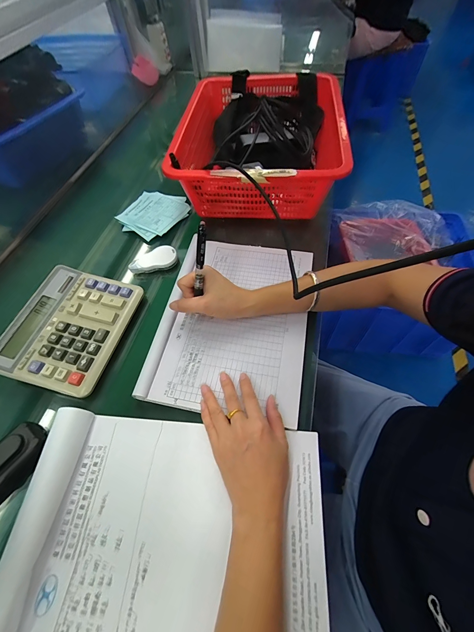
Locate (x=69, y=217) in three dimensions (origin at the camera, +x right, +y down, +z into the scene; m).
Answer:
(-0.476, -0.281, 0.811)

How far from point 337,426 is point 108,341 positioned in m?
0.449

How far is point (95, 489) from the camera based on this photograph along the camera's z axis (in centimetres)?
33.0

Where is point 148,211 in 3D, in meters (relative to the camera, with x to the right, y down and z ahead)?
(-0.181, -0.214, 0.583)

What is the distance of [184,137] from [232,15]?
1.686 ft

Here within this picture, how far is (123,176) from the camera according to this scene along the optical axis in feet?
3.032

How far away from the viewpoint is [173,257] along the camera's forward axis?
0.501 meters

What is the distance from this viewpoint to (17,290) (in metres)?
0.746

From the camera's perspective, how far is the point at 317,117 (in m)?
0.653

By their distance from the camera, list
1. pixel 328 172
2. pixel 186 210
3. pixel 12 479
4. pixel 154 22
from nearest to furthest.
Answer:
pixel 12 479 < pixel 328 172 < pixel 186 210 < pixel 154 22

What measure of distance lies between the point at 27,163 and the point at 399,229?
3.949 ft

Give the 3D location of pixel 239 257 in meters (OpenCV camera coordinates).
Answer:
(0.004, -0.103, 0.500)

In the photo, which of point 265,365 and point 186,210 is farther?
point 186,210

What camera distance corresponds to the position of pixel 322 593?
0.271 metres

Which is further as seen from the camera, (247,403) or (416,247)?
(416,247)

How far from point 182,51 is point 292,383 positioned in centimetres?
112.9

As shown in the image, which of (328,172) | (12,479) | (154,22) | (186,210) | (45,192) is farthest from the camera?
(154,22)

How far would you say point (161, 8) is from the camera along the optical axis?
87.5 centimetres

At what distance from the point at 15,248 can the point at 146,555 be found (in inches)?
30.52

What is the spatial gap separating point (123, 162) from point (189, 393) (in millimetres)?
862

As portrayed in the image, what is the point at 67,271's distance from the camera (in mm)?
470

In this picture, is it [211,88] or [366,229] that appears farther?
[366,229]

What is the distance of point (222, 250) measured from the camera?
511 mm
